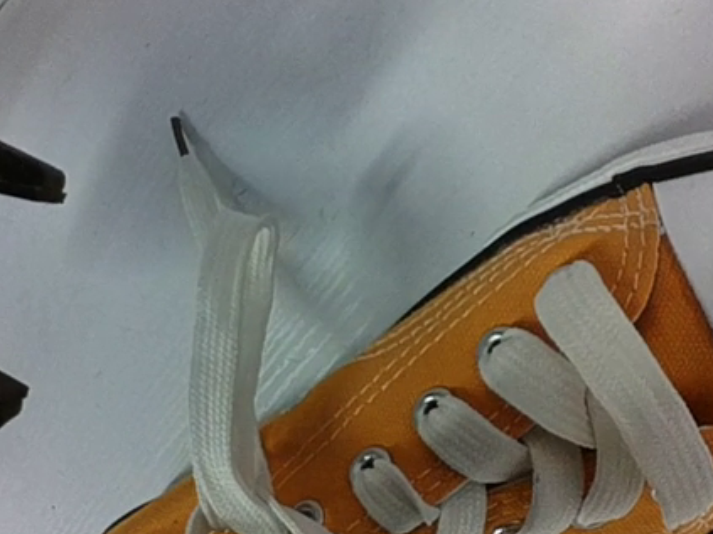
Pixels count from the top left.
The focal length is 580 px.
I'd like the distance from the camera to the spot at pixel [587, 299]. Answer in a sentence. In camera coordinates, the spot at pixel [587, 299] has a depth of 8.9 cm.
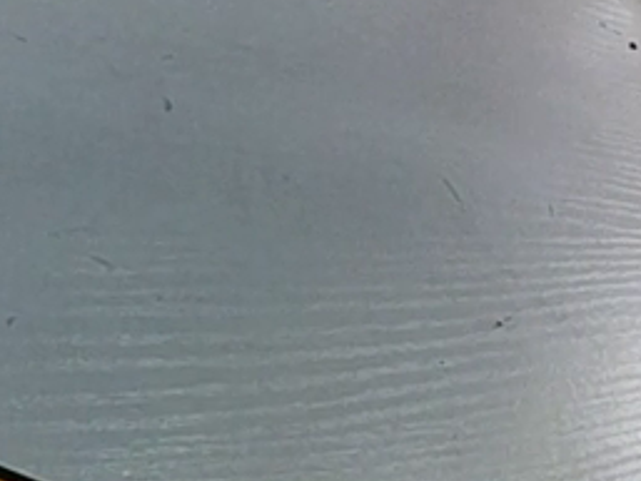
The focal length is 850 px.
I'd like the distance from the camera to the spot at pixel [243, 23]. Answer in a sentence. In camera coordinates, the spot at pixel [243, 23] has a depth of 21.2 cm.
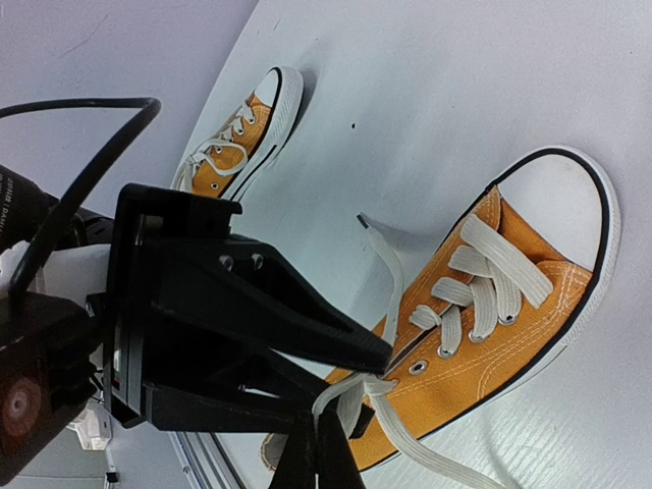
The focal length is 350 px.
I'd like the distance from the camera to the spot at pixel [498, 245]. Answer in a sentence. In camera coordinates, the spot at pixel [498, 245] has a depth of 13.7 cm.
